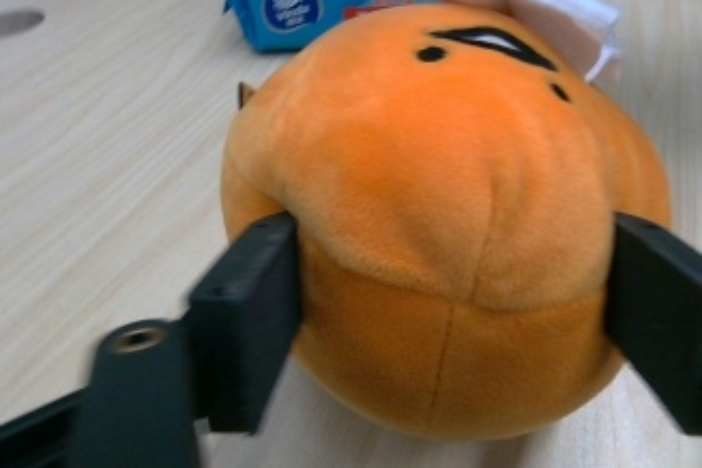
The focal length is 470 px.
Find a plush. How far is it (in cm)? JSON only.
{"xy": [447, 232], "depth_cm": 7.6}
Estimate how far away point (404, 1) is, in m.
0.284
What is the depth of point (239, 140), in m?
0.098
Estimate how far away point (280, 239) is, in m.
0.080
